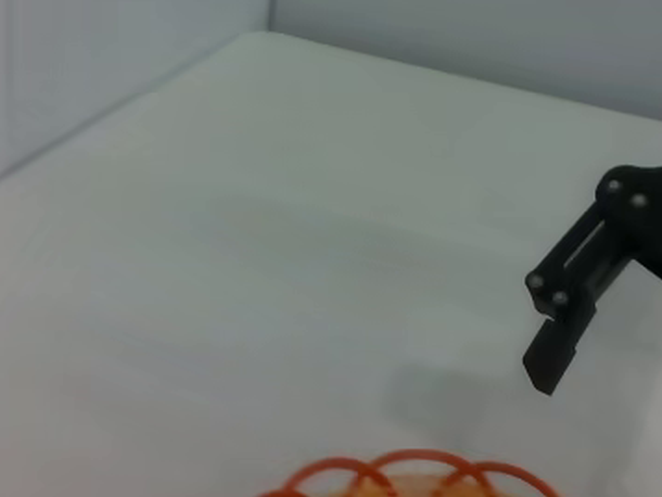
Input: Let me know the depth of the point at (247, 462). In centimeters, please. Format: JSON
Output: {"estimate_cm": 46.3}
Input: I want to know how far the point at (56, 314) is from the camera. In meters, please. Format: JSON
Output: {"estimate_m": 0.535}
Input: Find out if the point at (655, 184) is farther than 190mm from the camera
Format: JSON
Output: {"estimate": true}
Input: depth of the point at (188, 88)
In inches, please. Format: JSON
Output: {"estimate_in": 31.8}
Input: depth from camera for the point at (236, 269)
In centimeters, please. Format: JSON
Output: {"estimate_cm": 59.3}
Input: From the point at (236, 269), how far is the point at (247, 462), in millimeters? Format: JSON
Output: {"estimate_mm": 151}
